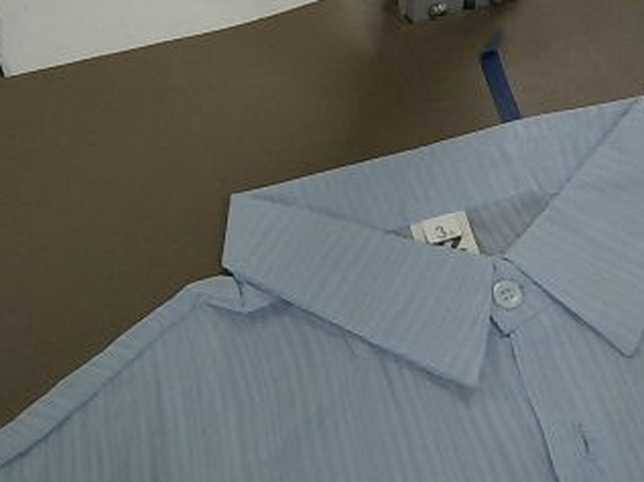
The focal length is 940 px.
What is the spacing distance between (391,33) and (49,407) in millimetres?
253

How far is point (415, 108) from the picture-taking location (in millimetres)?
470

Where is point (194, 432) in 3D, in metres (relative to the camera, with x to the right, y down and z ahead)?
(-0.053, 0.078, 0.394)

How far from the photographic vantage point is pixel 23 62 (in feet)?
2.10

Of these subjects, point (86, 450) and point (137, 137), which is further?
point (137, 137)

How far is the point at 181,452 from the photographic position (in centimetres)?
39.0

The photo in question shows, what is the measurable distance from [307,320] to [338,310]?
0.01m

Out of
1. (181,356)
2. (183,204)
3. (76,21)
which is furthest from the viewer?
(76,21)

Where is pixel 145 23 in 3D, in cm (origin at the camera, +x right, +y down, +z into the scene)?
(-12.6, -15.5, 65.3)

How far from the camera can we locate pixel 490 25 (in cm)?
49.1

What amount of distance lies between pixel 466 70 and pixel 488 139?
0.05m

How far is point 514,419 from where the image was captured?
39.1 centimetres

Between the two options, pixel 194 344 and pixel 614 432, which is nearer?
pixel 614 432

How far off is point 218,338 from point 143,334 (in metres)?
0.03

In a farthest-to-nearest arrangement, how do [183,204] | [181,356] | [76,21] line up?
[76,21]
[183,204]
[181,356]

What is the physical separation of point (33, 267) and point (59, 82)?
0.11m

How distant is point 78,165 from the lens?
465 millimetres

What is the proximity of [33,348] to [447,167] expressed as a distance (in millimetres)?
208

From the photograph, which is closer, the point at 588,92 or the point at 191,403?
the point at 191,403

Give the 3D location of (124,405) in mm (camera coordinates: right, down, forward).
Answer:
(-84, 70, 401)

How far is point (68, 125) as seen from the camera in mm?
478

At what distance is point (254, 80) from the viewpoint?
1.592ft

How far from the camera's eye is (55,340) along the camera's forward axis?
41.8cm
